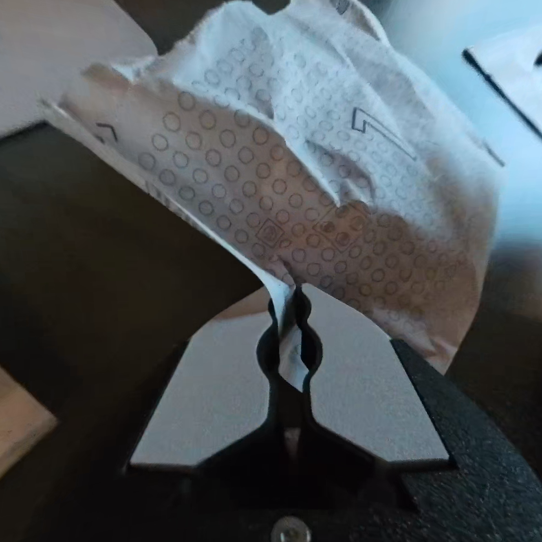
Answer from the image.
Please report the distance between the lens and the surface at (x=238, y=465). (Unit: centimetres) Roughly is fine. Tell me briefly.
In this image, the depth of the surface at (x=238, y=465) is roughly 6 centimetres.
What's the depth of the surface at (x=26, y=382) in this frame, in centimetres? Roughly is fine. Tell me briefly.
The depth of the surface at (x=26, y=382) is 13 centimetres.
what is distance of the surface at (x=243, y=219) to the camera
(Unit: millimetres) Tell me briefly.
Seen from the camera, the surface at (x=243, y=219) lies at a depth of 138 millimetres.
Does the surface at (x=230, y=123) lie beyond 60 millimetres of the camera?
Yep.
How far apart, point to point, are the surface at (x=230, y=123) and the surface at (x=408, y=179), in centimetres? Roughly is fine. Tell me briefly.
Measured in 3D, the distance from the surface at (x=230, y=123) to the surface at (x=408, y=179) is 9 centimetres.
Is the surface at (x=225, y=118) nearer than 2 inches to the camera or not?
Nope.
